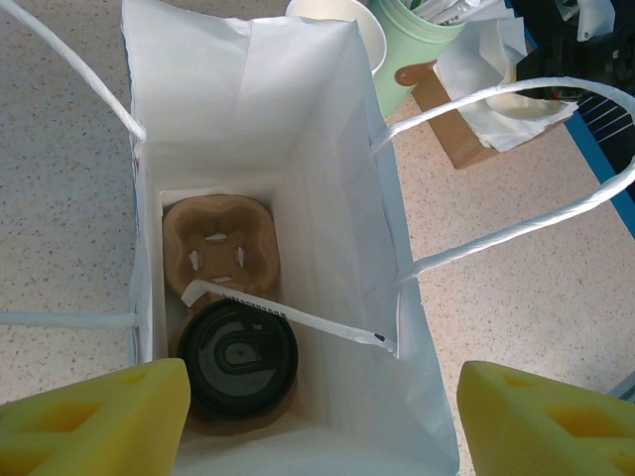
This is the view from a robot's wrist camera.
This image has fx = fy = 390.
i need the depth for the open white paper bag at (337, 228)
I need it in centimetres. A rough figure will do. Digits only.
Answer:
24
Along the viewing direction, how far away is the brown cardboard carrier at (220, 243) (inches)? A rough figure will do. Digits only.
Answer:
16
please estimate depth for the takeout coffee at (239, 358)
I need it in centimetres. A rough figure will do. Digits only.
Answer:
28
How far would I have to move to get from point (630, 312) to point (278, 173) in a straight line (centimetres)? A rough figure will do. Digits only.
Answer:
57
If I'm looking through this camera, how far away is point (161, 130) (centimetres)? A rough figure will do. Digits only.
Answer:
25
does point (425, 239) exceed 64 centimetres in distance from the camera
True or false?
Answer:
False.
